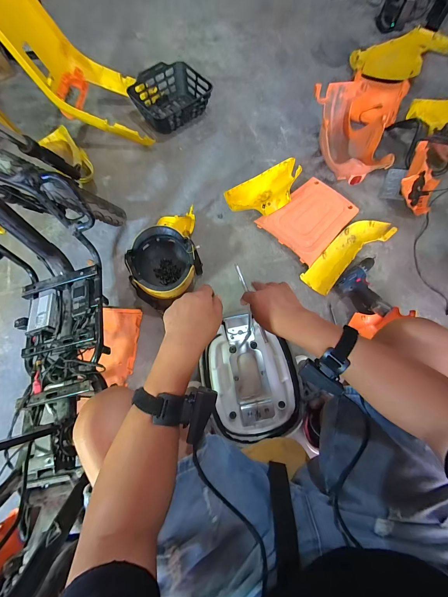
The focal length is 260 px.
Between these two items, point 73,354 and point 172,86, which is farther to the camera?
point 172,86

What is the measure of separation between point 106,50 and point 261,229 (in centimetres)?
135.2

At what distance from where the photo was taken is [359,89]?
1043mm

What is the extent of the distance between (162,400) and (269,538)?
0.263m

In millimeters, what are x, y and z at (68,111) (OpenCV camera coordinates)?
(-614, -740, 1011)

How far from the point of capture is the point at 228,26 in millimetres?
1455

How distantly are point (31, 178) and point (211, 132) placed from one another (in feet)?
2.927

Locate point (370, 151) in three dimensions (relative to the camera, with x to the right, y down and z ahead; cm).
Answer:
(58.7, -59.2, 102.5)

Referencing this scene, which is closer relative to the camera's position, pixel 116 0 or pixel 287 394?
pixel 287 394

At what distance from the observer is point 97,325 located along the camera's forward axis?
0.647 m

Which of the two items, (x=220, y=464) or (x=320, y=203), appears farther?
(x=320, y=203)

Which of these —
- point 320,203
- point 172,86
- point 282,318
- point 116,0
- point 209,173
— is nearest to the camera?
point 282,318

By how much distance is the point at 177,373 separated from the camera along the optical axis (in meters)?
0.333

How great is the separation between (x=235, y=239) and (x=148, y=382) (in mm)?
747

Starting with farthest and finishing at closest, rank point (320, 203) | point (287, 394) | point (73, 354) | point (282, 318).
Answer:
point (320, 203) → point (287, 394) → point (73, 354) → point (282, 318)

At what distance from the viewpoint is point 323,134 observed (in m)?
0.977

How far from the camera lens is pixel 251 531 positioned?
14.56 inches

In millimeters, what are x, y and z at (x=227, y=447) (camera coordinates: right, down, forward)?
(6, 283, 484)

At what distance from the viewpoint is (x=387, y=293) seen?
3.031ft

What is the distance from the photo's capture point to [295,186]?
3.596 ft

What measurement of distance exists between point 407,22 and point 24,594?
2.561m

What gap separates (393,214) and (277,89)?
33.76 inches

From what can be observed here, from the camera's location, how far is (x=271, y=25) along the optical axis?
1.448 metres
